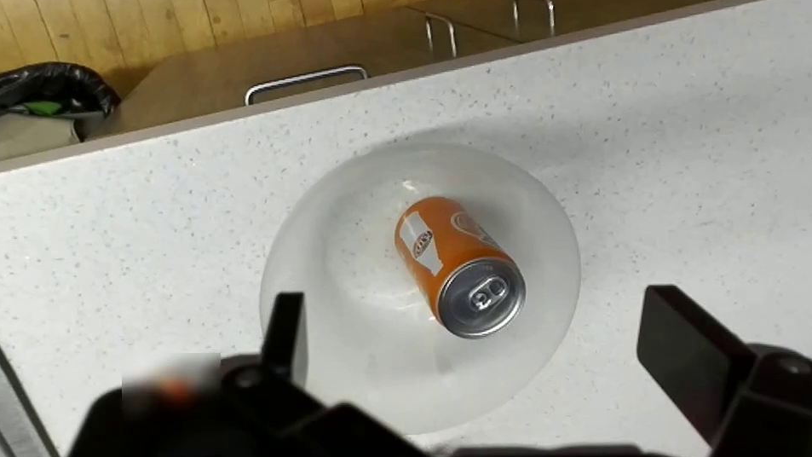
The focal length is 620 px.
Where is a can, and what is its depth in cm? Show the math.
Pixel: (466, 273)
Edge pixels: (419, 288), (496, 244)
Apparent span = √((496 - 419)² + (288 - 244)²) = 89 px
Real span ≈ 5.2 cm
Distance from the camera = focal length × real span / apparent span = 620 × 5.2 / 89 = 36.2 cm
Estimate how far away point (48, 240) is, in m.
0.418
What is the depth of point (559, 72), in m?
0.422
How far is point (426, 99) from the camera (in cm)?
41.6
